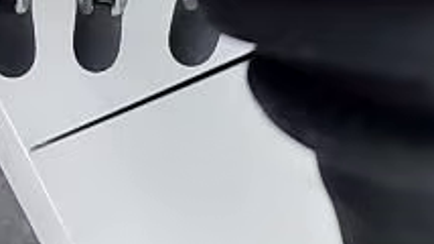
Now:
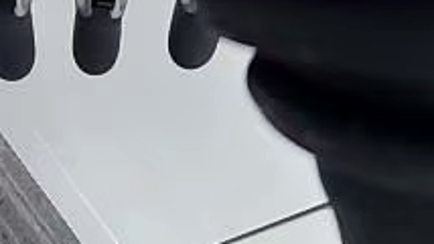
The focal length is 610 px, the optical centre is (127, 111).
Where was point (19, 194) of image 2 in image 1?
out of view
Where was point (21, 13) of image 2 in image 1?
on the gripper
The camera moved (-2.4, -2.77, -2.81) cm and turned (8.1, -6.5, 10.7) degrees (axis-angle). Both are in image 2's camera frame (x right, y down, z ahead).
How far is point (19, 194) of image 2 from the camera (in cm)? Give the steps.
In image 1: out of view, so can't triangulate
Depth by eye ≈ 60.7 cm
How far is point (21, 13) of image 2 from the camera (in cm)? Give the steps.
In image 1: it moves with the camera, so can't triangulate
Depth by eye ≈ 17.6 cm
